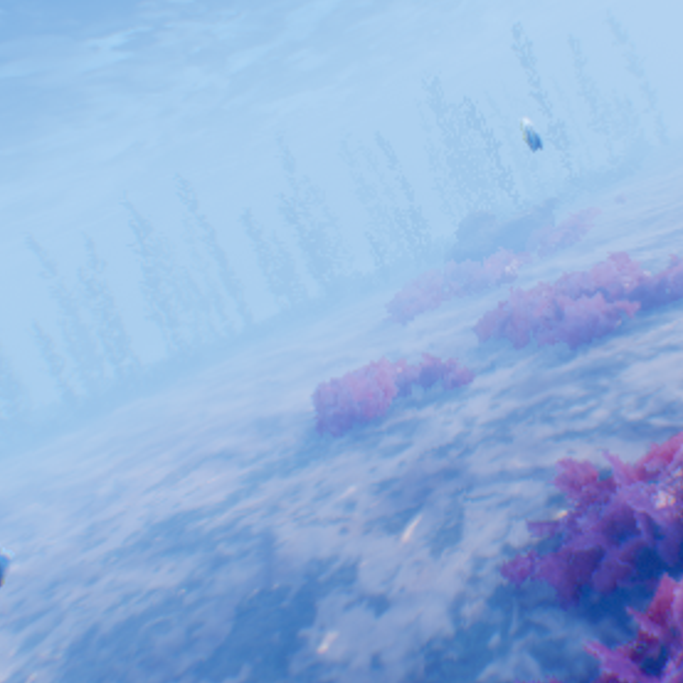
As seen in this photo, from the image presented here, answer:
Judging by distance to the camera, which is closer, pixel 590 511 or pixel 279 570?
pixel 590 511

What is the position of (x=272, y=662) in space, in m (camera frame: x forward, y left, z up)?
(7.37, 0.50, -2.61)

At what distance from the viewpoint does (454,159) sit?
38.4m

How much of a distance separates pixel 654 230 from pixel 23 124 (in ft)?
97.1

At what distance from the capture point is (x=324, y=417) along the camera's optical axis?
504 inches

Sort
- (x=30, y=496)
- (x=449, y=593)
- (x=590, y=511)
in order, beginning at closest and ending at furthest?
(x=590, y=511) < (x=449, y=593) < (x=30, y=496)

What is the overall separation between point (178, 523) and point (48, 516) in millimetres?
6026

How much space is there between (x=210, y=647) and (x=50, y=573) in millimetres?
5346

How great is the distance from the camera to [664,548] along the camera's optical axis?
18.4 feet

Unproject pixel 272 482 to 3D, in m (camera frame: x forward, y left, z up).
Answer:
(11.60, 0.84, -1.82)

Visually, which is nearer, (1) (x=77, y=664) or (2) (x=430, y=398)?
(1) (x=77, y=664)

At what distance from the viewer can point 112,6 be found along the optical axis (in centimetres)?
2620

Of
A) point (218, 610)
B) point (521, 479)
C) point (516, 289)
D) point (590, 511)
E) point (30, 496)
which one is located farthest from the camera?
point (30, 496)

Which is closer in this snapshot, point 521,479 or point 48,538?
point 521,479

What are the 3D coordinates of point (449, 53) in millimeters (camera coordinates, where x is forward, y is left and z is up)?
(61037, -8936, 23646)

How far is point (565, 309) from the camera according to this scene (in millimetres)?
10881

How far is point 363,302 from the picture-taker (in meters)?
30.1

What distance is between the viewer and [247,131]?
60.9 m

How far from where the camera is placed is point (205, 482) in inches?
529

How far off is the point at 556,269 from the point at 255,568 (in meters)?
11.2

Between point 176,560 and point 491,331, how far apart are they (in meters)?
6.17

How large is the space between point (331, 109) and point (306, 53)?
2378 cm

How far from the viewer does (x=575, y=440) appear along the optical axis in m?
7.85
